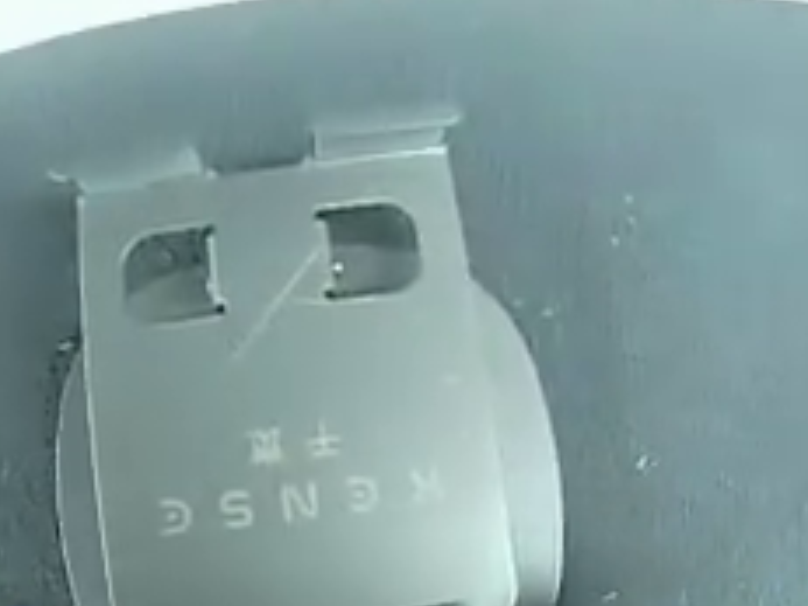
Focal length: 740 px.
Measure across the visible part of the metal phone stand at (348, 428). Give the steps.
Real size ~ 8.7 cm
Opposite edges: (58, 501), (537, 382)
Size in pixels = sqrt((537 - 58)**2 + (501 - 382)**2) = 494 px
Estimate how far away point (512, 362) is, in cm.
12.8
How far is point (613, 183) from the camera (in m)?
0.135
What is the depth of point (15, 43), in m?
0.955
